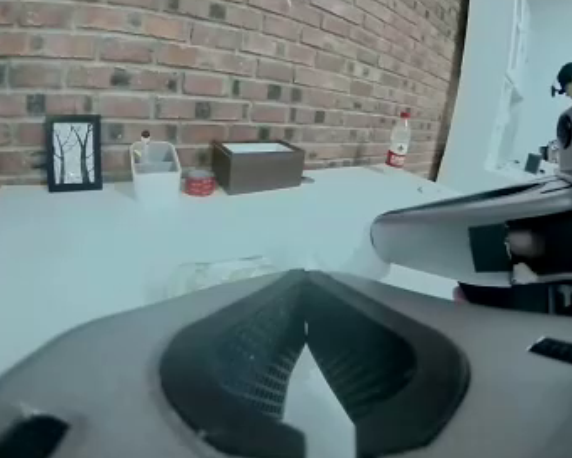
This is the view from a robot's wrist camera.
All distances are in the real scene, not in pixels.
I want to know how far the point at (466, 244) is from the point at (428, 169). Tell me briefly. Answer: roughly 1500 mm
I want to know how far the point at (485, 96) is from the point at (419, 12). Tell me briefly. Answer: roughly 577 mm
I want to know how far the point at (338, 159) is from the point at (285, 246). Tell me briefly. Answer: roughly 555 mm
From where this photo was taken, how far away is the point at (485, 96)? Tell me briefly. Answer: Approximately 954 mm.
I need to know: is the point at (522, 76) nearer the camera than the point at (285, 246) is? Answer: No.
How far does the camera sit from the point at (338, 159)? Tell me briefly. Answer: Around 871 mm.
